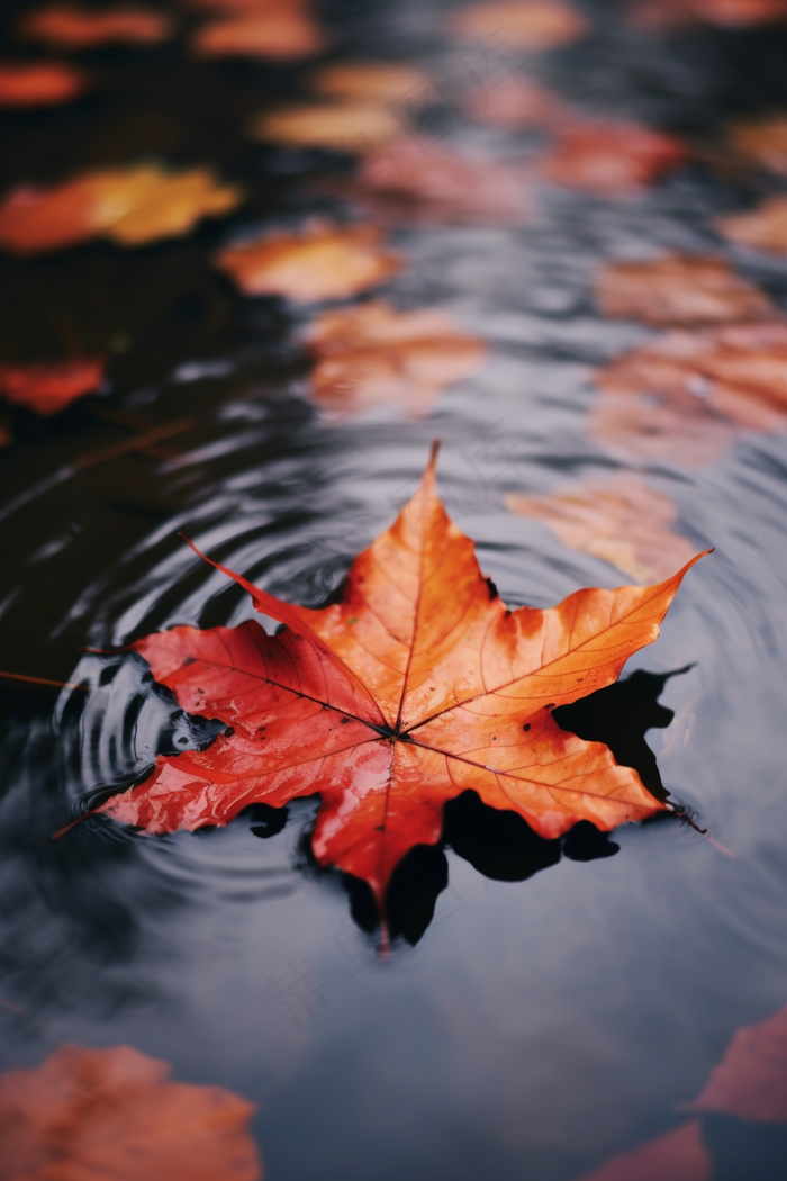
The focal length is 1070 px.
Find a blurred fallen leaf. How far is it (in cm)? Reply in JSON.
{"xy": [437, 187], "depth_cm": 46.3}
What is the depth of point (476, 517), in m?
0.324
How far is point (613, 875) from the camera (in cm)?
25.0
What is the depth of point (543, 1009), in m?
0.238
